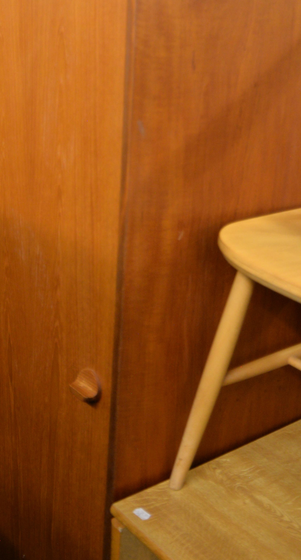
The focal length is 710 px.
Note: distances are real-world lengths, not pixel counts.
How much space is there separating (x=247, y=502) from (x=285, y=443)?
0.70 ft

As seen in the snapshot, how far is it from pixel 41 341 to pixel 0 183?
1.00ft

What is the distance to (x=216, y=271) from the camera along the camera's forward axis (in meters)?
1.15

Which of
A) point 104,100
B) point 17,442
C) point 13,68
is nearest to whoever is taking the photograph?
point 104,100

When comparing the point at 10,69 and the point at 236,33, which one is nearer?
the point at 236,33

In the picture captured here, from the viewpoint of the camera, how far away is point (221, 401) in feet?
4.12

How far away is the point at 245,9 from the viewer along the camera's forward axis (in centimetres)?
101

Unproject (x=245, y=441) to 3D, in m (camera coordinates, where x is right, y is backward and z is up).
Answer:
(0.18, -1.35, -0.30)

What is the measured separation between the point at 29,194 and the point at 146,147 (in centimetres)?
33

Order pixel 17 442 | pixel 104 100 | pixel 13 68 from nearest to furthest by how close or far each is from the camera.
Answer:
pixel 104 100 < pixel 13 68 < pixel 17 442

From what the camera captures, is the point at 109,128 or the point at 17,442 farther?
the point at 17,442

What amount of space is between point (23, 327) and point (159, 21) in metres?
0.65

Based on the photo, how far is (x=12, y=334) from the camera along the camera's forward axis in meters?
1.38

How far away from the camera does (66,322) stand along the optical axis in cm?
121

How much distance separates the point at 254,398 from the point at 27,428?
1.46ft

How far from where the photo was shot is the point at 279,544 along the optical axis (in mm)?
1052

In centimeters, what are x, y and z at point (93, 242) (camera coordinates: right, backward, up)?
(-9, -109, 6)

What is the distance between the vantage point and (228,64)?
102cm

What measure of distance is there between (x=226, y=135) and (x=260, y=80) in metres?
0.10

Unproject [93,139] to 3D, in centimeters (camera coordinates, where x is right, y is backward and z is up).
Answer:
(-8, -104, 21)

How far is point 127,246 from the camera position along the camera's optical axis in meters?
1.02

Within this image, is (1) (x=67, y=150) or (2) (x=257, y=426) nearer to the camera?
(1) (x=67, y=150)

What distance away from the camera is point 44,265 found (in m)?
1.23
